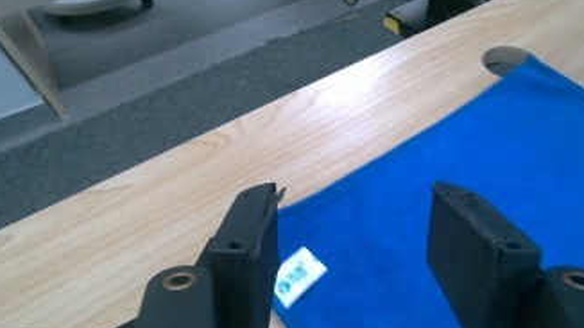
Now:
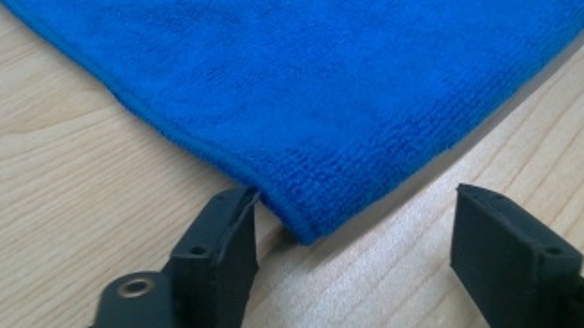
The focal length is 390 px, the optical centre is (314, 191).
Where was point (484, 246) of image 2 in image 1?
on the gripper
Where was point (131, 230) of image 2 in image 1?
out of view
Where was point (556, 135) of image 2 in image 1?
out of view
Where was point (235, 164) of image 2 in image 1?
out of view
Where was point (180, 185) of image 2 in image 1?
out of view
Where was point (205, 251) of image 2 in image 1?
on the gripper
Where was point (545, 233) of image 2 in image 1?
on the gripper
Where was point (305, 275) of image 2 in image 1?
out of view
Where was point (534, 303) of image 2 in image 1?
on the gripper
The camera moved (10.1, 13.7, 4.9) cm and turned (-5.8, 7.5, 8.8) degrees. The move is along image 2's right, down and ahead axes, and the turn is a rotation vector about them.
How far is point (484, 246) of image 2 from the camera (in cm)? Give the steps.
Same point in image 1: it moves with the camera, so can't triangulate
Depth by eye ≈ 8.2 cm
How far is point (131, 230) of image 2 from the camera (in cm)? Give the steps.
Same point in image 1: out of view, so can't triangulate
Depth by eye ≈ 12.1 cm
